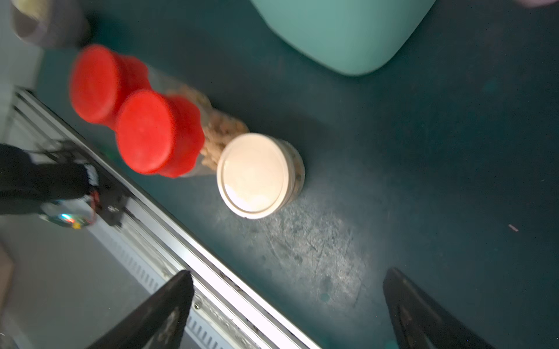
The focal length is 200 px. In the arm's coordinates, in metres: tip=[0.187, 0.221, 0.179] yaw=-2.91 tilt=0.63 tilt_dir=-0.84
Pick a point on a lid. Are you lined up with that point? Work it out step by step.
Lid: pixel (255, 184)
Going straight down, the gripper lands at: (330, 222)
Error right in the picture ≈ -0.062 m
Error up in the picture ≈ 0.045 m
Picture right, in the arm's axes = (cos(yaw), sin(yaw)) = (cos(-2.91), sin(-2.91)) = (-0.973, -0.230)
Picture up, in the arm's axes = (-sin(yaw), cos(yaw)) = (0.230, -0.973)
Move = error right * picture right + error up * picture up = -0.062 * (-0.973, -0.230) + 0.045 * (0.230, -0.973) = (0.071, -0.030) m
Target = tip + move = (0.187, 0.221) + (0.071, -0.030) = (0.258, 0.191) m
Length of the move = sqrt(0.071^2 + (-0.030)^2) = 0.077 m
Lined up (within 0.02 m)? 0.077 >= 0.02, so no
